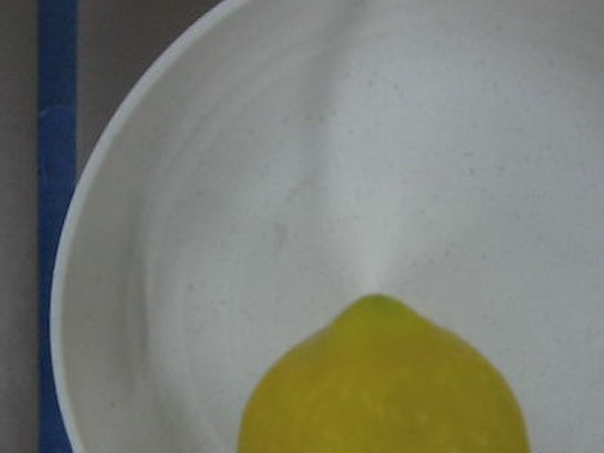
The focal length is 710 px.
plate position in the image:
(520, 180)
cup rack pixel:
No cup rack visible
depth reading for the spot at pixel (314, 57):
6.9 inches
